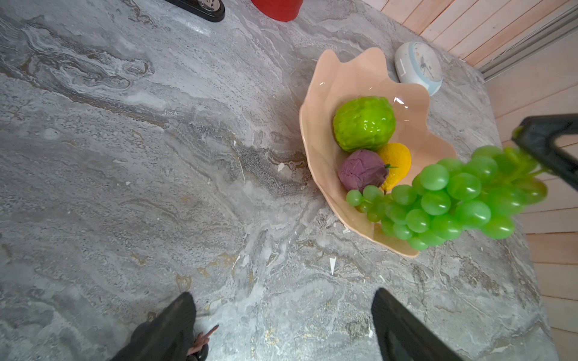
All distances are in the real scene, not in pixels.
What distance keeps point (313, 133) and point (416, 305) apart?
0.904 feet

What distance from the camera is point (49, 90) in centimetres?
18.3

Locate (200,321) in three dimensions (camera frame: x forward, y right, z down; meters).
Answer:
(0.188, -0.077, 0.117)

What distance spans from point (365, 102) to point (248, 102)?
14.4 centimetres

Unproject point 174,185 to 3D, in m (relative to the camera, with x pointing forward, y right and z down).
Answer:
(0.205, -0.110, 0.000)

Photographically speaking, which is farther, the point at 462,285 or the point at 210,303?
the point at 462,285

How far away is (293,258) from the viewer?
9.34 inches

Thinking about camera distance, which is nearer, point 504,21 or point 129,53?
point 129,53

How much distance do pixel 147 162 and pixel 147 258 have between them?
0.281ft

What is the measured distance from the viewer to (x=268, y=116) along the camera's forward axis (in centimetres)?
26.7

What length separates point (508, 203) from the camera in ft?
0.474

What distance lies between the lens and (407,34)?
461 millimetres

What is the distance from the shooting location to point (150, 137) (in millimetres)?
207

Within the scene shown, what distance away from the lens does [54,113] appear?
181 mm

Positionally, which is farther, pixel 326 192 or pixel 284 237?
pixel 284 237

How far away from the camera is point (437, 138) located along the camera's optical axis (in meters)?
0.305

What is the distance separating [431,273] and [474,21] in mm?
582

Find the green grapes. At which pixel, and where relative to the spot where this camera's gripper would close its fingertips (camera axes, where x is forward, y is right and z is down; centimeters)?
(453, 200), offset (6.8, 13.7, -4.0)
